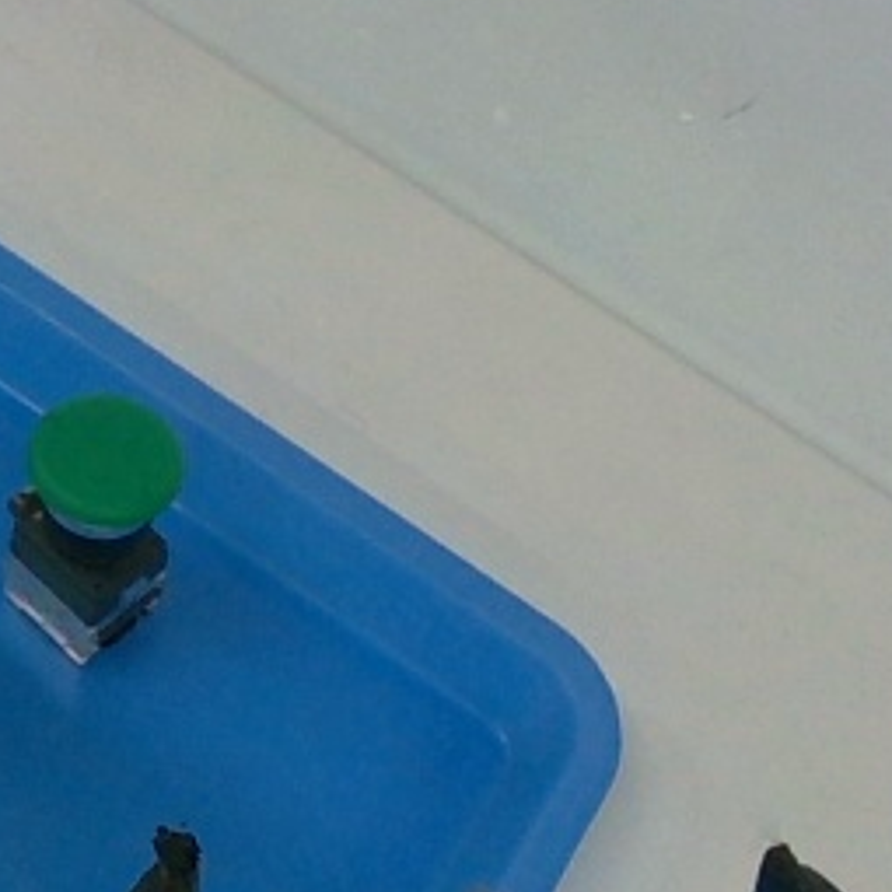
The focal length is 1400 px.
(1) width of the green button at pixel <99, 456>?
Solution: 3.6 cm
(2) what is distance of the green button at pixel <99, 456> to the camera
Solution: 33.3 cm
